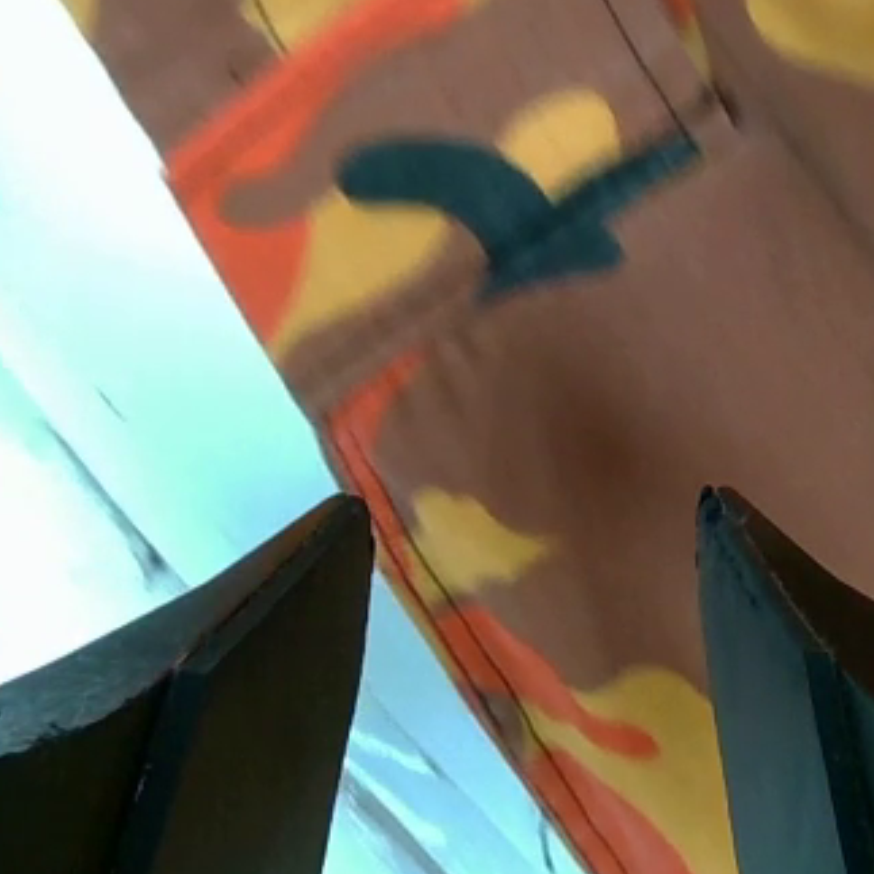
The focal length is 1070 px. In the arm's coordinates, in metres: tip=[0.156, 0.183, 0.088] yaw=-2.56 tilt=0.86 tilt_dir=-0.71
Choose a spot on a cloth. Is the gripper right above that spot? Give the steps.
Cloth: pixel (664, 109)
Where the gripper would land: (630, 461)
Gap right in the image ≈ 0.008 m
Gap up in the image ≈ 0.063 m
Image right, in the arm's axes = (cos(yaw), sin(yaw)) = (cos(-2.56), sin(-2.56)) = (-0.836, -0.549)
Image up, in the arm's axes = (-sin(yaw), cos(yaw)) = (0.549, -0.836)
Move = gap right · image right + gap up · image up = 0.008 · (-0.836, -0.549) + 0.063 · (0.549, -0.836) = (0.028, -0.057) m
Goal = tip + move = (0.156, 0.183) + (0.028, -0.057) = (0.184, 0.126) m
Length of the move = √(0.028² + (-0.057)²) = 0.064 m
Lined up (within 0.02 m)? 0.064 ≥ 0.02, so no
